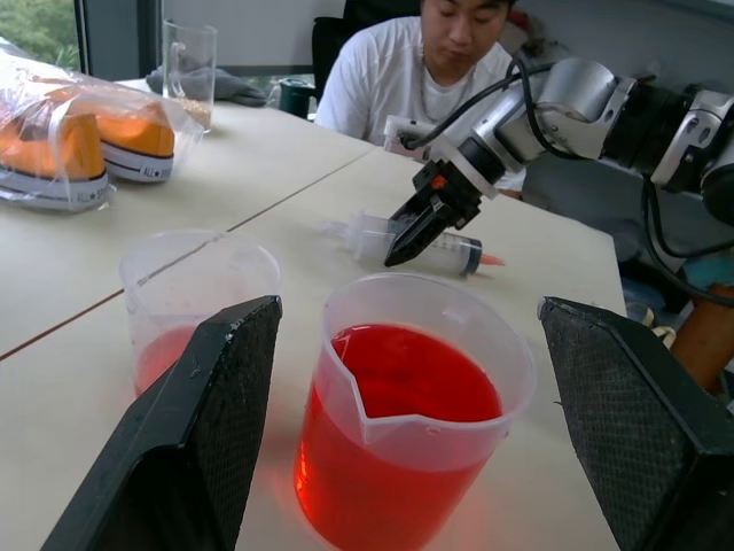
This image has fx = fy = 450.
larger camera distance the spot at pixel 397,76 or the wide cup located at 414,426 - The spot at pixel 397,76.
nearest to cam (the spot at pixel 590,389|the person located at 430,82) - The spot at pixel 590,389.
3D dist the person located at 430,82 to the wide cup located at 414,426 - 91.0 cm.
